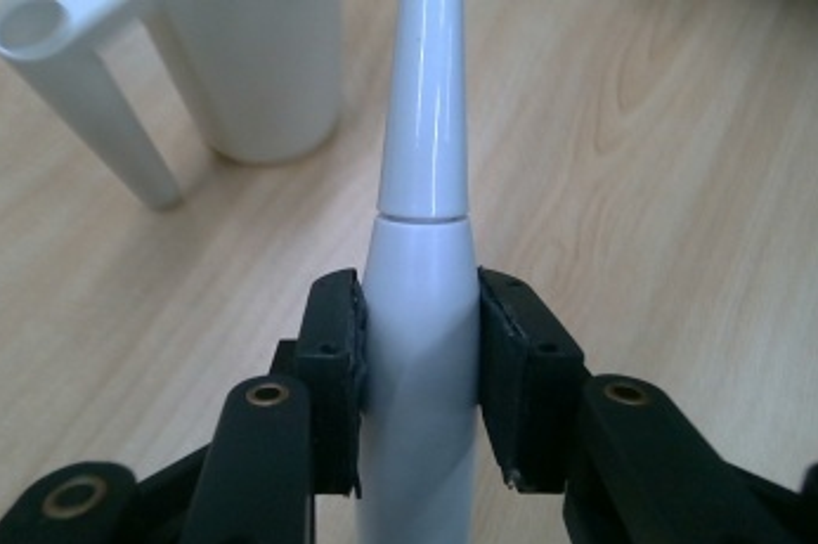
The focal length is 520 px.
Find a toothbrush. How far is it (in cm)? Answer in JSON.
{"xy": [419, 282], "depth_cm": 9.0}
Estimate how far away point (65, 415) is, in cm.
19.8
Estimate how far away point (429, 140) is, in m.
0.09
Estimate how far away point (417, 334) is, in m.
0.09
